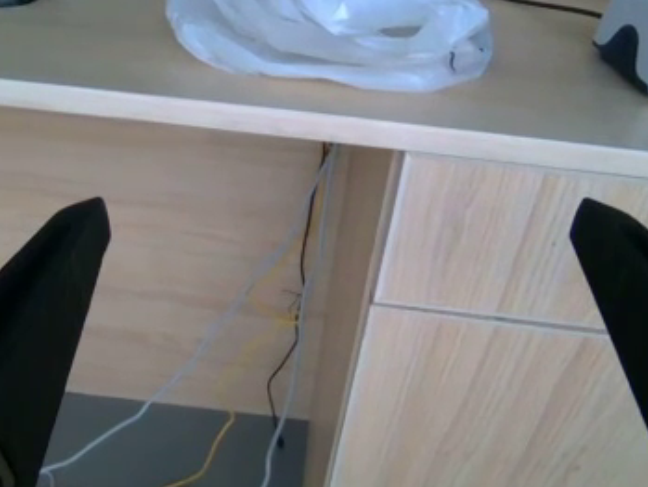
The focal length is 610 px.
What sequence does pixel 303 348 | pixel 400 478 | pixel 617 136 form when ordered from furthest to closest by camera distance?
pixel 303 348
pixel 400 478
pixel 617 136

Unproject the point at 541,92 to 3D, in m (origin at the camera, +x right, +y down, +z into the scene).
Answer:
(0.154, -0.107, 0.430)

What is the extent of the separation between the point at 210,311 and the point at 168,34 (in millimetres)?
710

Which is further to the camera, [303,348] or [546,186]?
[303,348]

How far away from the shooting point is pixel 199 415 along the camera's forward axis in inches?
47.96

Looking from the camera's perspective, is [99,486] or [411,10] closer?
[411,10]

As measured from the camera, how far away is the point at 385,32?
336 mm

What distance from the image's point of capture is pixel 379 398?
1.752ft

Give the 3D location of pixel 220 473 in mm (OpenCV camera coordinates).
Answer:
(-197, 437, 1139)

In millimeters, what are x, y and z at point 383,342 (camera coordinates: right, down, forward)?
(49, 81, 494)

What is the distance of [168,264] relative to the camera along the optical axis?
103.6 centimetres

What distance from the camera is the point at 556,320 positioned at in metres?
0.47

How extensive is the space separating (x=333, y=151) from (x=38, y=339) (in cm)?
78.9

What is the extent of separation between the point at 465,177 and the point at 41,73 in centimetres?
27.7

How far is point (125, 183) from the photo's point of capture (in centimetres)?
93.8

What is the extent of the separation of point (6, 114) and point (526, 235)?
794mm

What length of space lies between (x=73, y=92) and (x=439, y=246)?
0.26 meters

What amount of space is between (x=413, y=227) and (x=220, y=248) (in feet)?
2.06

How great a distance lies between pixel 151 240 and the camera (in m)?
1.00

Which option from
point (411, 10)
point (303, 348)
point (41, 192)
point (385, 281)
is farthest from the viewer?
point (303, 348)

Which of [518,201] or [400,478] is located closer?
[518,201]

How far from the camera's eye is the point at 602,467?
0.58m

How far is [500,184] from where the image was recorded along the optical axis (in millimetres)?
393
